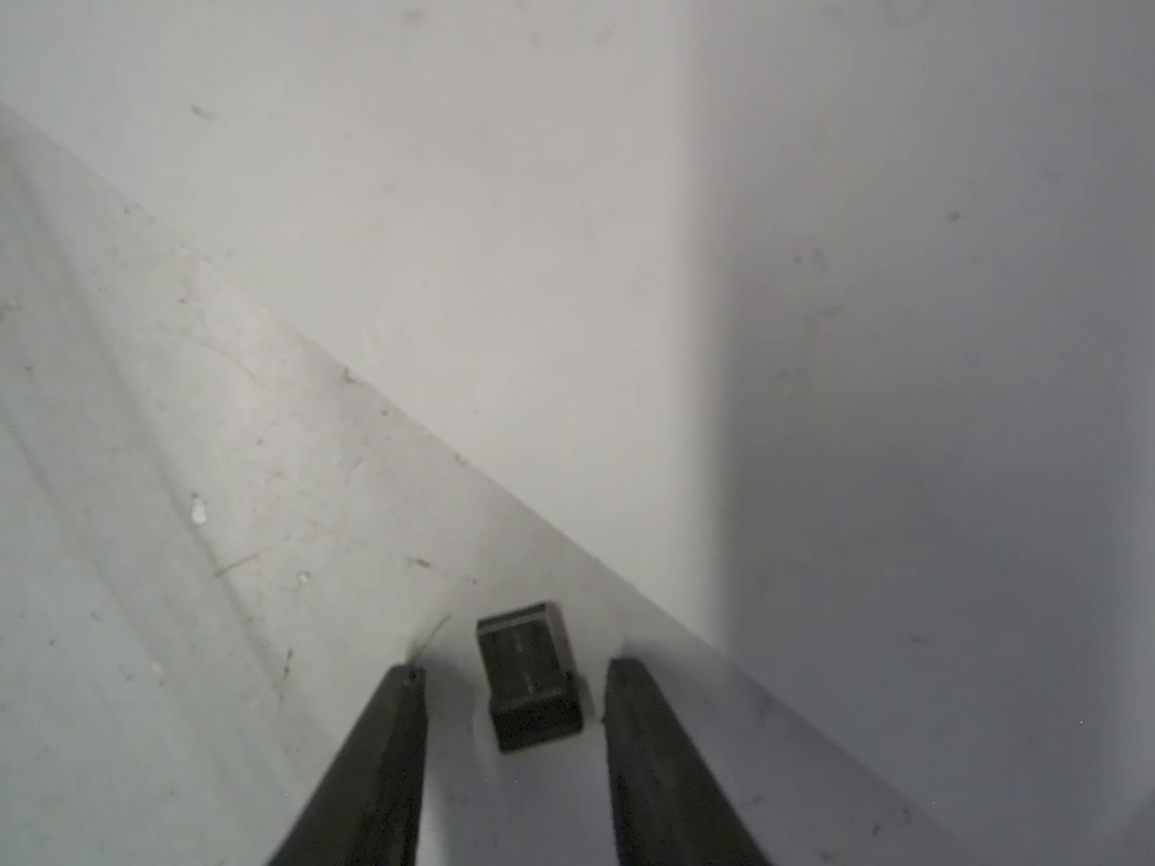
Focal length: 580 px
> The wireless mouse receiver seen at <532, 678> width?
Approx. 0.6 in
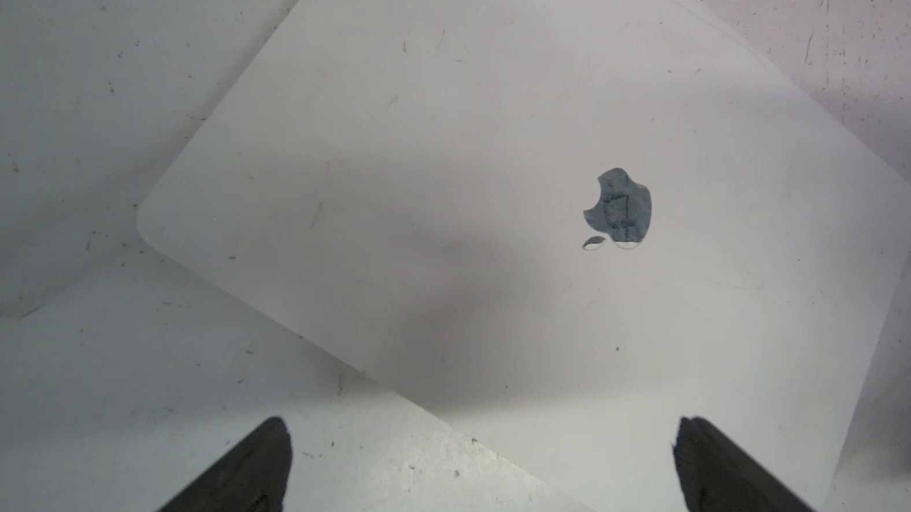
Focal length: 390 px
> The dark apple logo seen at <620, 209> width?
Approx. 1.0 in
